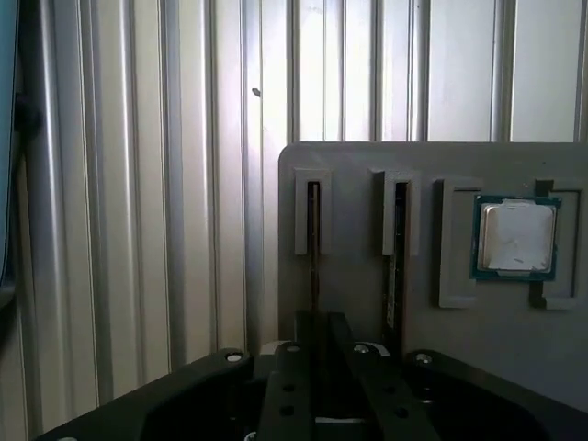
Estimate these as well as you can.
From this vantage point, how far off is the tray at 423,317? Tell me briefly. The tray at 423,317 is at a depth of 6.6 inches.
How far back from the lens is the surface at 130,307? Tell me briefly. The depth at the surface at 130,307 is 7.2 inches.
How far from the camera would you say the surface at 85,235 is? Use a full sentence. The estimated depth of the surface at 85,235 from the camera is 7.1 inches.
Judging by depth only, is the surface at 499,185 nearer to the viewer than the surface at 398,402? No.
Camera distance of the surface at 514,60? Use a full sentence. By my estimate, the surface at 514,60 is 6.6 inches from the camera.
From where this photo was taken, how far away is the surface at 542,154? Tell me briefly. The surface at 542,154 is at a depth of 6.3 inches.
